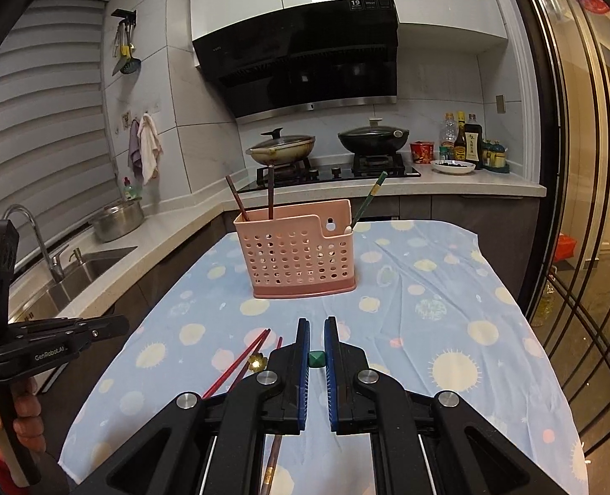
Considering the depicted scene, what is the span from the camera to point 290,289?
0.45m

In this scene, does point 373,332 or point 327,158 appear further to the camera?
point 327,158

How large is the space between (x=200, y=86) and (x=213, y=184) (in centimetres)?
51.8

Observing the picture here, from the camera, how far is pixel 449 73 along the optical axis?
1039mm

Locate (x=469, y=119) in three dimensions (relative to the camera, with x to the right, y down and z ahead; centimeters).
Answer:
(75.9, -62.0, 93.1)

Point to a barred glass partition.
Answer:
(588,233)

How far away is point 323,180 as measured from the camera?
1.00 m

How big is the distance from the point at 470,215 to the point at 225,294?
877mm

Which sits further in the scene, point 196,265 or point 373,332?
point 196,265

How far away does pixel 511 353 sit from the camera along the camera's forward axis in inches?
9.59

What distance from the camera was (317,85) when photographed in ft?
3.77

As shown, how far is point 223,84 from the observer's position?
110.9 cm

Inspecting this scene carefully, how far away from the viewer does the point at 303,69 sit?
107.5cm

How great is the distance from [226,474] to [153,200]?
4.213ft

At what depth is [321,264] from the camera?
42.7 cm

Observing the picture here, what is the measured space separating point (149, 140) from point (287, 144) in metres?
0.61

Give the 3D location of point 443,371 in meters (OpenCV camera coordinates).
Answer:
(0.169, 0.149, 0.258)

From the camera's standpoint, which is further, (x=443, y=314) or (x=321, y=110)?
(x=321, y=110)
